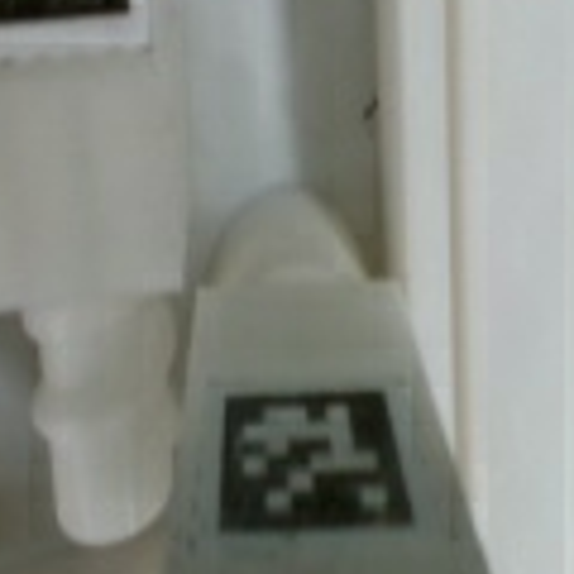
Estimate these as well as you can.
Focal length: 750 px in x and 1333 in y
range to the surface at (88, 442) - 11.7 centimetres
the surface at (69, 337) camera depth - 10.9 centimetres
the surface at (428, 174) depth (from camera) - 11.3 centimetres
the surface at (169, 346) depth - 12.0 centimetres
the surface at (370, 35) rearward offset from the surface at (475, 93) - 2.2 centimetres
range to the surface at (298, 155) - 13.6 centimetres
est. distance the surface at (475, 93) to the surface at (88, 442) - 6.6 centimetres
